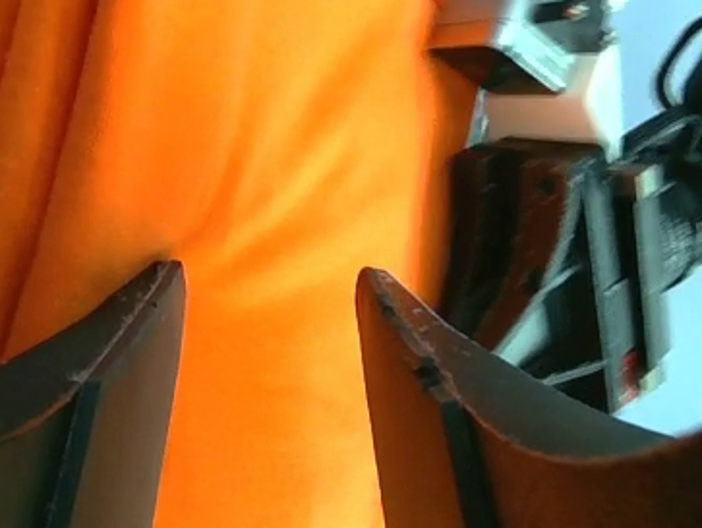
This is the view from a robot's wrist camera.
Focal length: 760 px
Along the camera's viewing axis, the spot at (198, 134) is 0.145 m out.
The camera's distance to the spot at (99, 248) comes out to 0.123 m.
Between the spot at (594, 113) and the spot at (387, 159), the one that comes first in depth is the spot at (387, 159).
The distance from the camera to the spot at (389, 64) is 0.232 m.
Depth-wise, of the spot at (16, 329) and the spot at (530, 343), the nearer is the spot at (16, 329).
